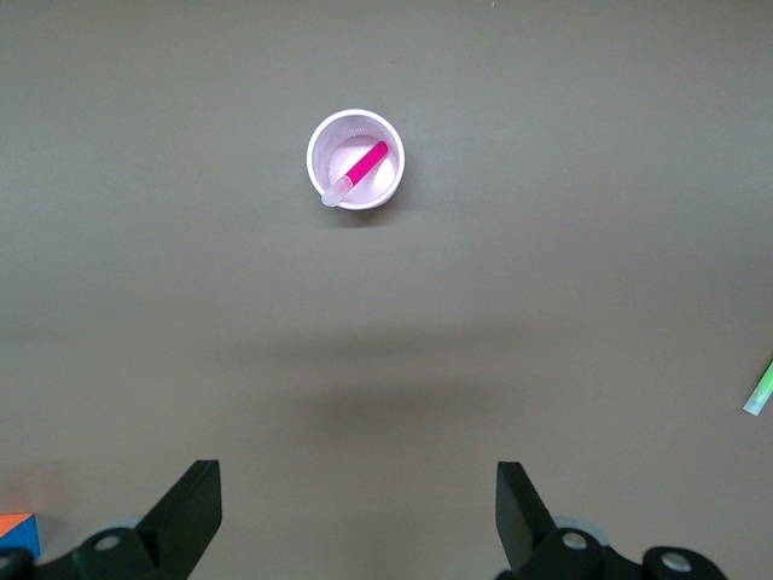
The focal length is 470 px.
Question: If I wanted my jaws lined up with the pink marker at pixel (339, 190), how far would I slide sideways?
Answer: Left 3.5 cm

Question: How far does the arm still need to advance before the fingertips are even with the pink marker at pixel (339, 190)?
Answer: Around 27.0 cm

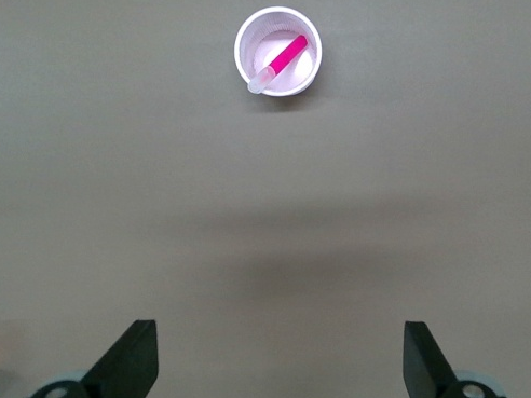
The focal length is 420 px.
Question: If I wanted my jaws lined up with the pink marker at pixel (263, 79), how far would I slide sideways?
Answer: Left 3.6 cm

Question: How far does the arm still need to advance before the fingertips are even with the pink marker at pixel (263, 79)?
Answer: Around 27.2 cm

